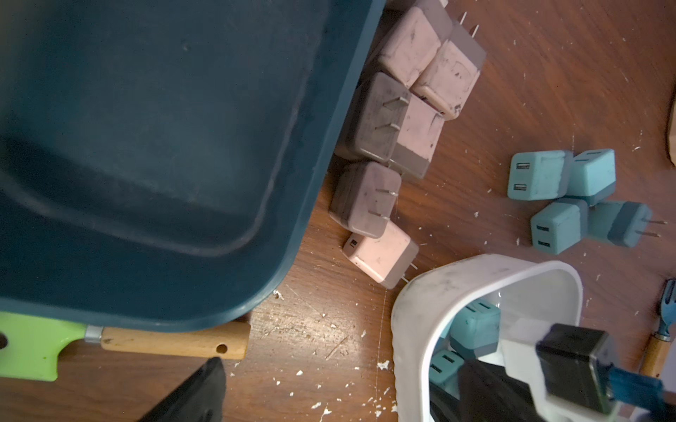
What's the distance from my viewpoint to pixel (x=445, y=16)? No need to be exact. 14 centimetres
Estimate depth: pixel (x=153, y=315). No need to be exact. 10 centimetres
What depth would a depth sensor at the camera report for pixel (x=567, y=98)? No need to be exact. 24 centimetres
